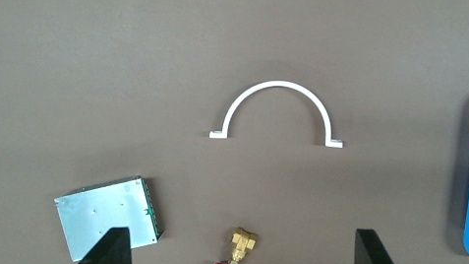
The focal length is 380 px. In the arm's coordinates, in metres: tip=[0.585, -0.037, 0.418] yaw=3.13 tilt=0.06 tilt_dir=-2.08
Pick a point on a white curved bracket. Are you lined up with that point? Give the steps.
White curved bracket: at (220, 135)
Spot straight below the gripper: (252, 137)
Offset right in the image ≈ -0.046 m
Offset up in the image ≈ 0.008 m
Image right, in the arm's axes = (cos(yaw), sin(yaw)) = (cos(3.13), sin(3.13)) = (-1.000, 0.012)
Image up, in the arm's axes = (-sin(yaw), cos(yaw)) = (-0.012, -1.000)
Move = offset right * image right + offset up * image up = -0.046 * (-1.000, 0.012) + 0.008 * (-0.012, -1.000) = (0.046, -0.009) m
Target = tip + move = (0.585, -0.037) + (0.046, -0.009) = (0.631, -0.046) m
Distance to move = sqrt(0.046^2 + (-0.009)^2) = 0.047 m
Lined up (within 0.02 m)? 0.047 >= 0.02, so no
